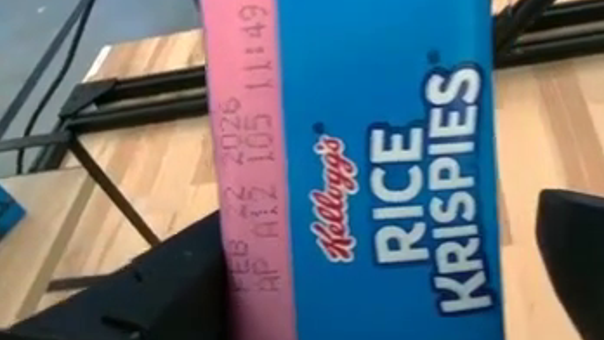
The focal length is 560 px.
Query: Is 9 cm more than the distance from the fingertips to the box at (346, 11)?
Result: yes
